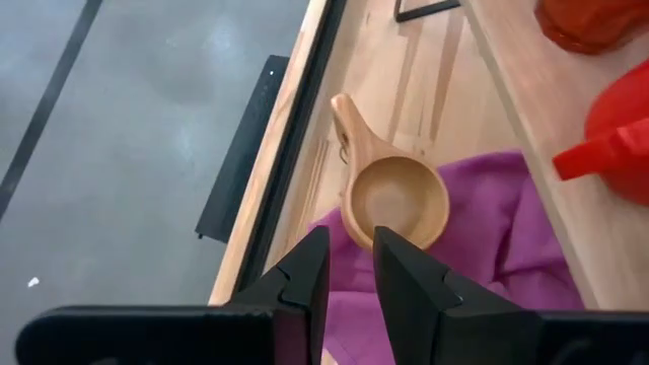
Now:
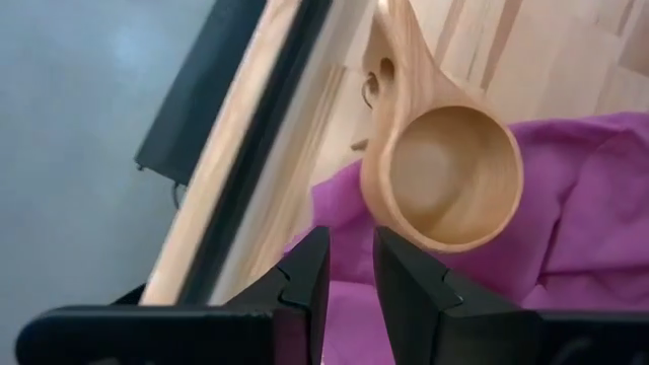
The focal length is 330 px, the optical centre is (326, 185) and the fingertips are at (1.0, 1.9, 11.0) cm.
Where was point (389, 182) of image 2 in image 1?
[352, 213]
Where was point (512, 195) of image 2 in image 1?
[443, 213]
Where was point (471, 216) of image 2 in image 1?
[428, 230]
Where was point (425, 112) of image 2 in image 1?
[369, 164]
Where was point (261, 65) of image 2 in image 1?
[272, 148]
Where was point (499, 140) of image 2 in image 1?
[430, 176]
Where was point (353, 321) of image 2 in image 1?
[354, 327]
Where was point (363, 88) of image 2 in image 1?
[340, 152]
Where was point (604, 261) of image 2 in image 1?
[549, 257]
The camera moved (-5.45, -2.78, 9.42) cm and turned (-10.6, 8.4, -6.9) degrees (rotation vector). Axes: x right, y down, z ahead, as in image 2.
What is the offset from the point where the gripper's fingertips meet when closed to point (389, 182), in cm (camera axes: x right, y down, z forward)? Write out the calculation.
In image 1: (352, 213)
Lens distortion: small
Corrected for the turn = (352, 213) rotated by (10.6, -8.4, 6.9) degrees = (304, 152)
Parallax in x = 304 - 389 = -85 px
Pixels from centre = 304 - 326 = -22 px
Depth = (focal length * move right - pixels from centre * move ahead) / parallax = (330 * (-5.45) - (-22) * 9.42) / (-85) = (-1798.5 - (-207.24)) / (-85) = -1591.26 / (-85) = 18.7 cm
Right of the camera = (x - centre x) * depth / focal length = (389 - 326) * 18.7 / 330 = 3.6 cm
Down from the camera = (y - centre y) * depth / focal length = (182 - 185) * 18.7 / 330 = -0.2 cm
Offset = (right, down, depth) - fingertips = (3.6, -0.2, 18.7) - (1.0, 1.9, 11.0) = (2.6, -2.1, 7.7) cm
Between the fingers? no
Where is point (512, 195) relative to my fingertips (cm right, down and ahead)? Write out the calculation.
In image 1: (443, 213)
Lens distortion: small
Corrected for the turn = (443, 213) rotated by (10.6, -8.4, 6.9) degrees = (390, 162)
Parallax in x = 390 - 512 = -122 px
Pixels from centre = 390 - 326 = 64 px
Depth = (focal length * move right - pixels from centre * move ahead) / parallax = (330 * (-5.45) - 64 * 9.42) / (-122) = (-1798.5 - 602.88) / (-122) = -2401.38 / (-122) = 19.7 cm
Right of the camera = (x - centre x) * depth / focal length = (512 - 326) * 19.7 / 330 = 11.1 cm
Down from the camera = (y - centre y) * depth / focal length = (195 - 185) * 19.7 / 330 = 0.6 cm
Offset = (right, down, depth) - fingertips = (11.1, 0.6, 19.7) - (1.0, 1.9, 11.0) = (10.1, -1.3, 8.7) cm
Between the fingers? no
